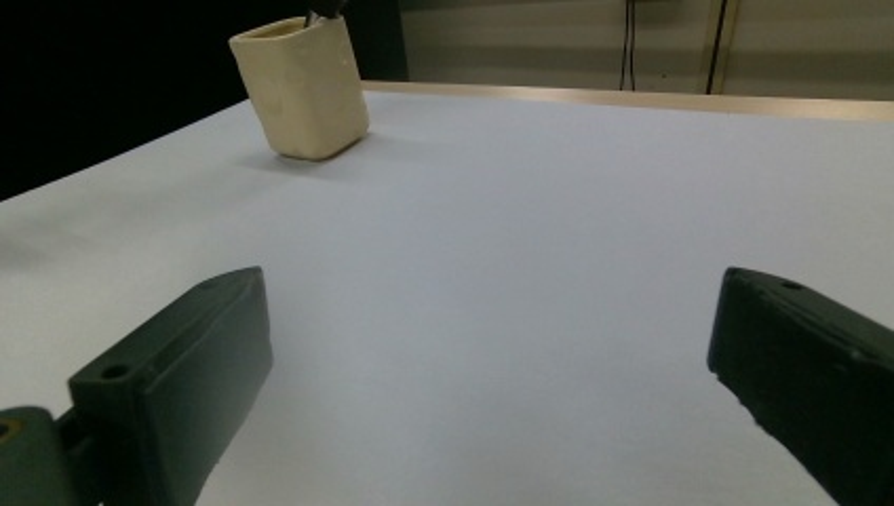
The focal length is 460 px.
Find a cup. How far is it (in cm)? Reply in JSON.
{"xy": [296, 62], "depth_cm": 36.6}
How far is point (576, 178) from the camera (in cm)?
32.2
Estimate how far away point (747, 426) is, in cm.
16.0
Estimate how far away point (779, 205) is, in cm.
25.9
